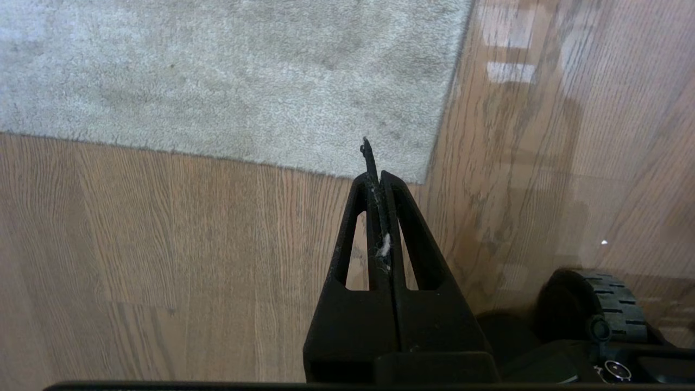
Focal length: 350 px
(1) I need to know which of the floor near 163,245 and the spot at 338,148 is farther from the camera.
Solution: the floor near 163,245
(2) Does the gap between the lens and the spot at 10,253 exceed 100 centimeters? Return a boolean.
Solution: false
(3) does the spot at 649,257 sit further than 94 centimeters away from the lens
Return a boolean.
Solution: false
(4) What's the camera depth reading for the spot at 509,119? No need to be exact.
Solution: 45 centimeters
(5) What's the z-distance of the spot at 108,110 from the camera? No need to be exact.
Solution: 45 centimeters
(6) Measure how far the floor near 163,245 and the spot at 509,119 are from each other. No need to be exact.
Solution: 54 centimeters
